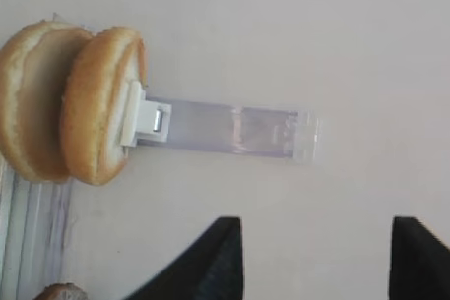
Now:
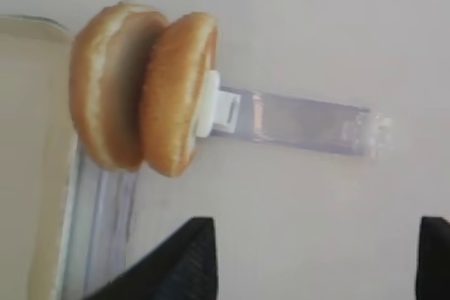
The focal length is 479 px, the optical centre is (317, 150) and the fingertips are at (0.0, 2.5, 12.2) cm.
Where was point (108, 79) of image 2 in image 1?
[26, 92]
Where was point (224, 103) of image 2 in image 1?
[151, 113]
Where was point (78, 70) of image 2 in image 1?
out of view
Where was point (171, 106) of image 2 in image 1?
[87, 115]
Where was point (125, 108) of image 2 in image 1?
[46, 120]
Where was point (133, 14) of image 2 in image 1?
[53, 30]
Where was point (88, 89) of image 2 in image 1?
[5, 102]
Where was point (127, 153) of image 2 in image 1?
[48, 164]
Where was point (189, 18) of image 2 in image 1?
[108, 31]
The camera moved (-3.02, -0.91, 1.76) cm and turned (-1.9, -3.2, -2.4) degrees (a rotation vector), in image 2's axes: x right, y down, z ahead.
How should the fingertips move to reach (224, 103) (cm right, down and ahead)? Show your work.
Same point in image 1: (151, 113)
Lens distortion: small
Without the rotation = (151, 113) rotated by (1.9, 3.2, 2.4) degrees = (182, 91)
Parallax in x = 182 - 224 = -42 px
Pixels from centre = 182 - 317 = -135 px
Depth = (focal length * move right - pixels from centre * move ahead) / parallax = (479 * (-3.02) - (-135) * 1.76) / (-42) = (-1446.58 - (-237.6)) / (-42) = -1208.98 / (-42) = 28.8 cm
Right of the camera = (x - centre x) * depth / focal length = (224 - 317) * 28.8 / 479 = -5.6 cm
Down from the camera = (y - centre y) * depth / focal length = (103 - 150) * 28.8 / 479 = -2.8 cm
Offset = (right, down, depth) - fingertips = (-5.6, -2.8, 28.8) - (0.0, 2.5, 12.2) = (-5.6, -5.3, 16.6) cm
Between the fingers? no
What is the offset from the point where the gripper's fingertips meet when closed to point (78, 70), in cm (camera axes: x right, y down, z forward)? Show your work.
Same point in image 1: out of view, so can't triangulate
Estimated depth: about 22.6 cm
Right of the camera = (x - centre x) * depth / focal length = (78 - 317) * 22.6 / 479 = -11.3 cm
Down from the camera = (y - centre y) * depth / focal length = (70 - 150) * 22.6 / 479 = -3.8 cm
Offset = (right, down, depth) - fingertips = (-11.3, -3.8, 22.6) - (0.0, 2.5, 12.2) = (-11.3, -6.3, 10.4) cm
Between the fingers? no
